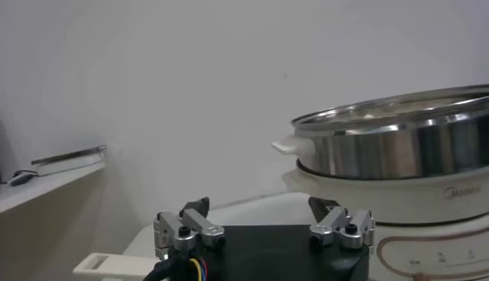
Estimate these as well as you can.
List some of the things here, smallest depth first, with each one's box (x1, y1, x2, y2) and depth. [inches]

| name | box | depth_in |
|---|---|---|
| stainless steel steamer pot | [273, 85, 489, 180] | 9.7 |
| white electric cooker | [272, 86, 489, 281] | 10.1 |
| white plastic handle | [271, 135, 316, 157] | 13.5 |
| white plastic handle | [73, 253, 159, 280] | 13.8 |

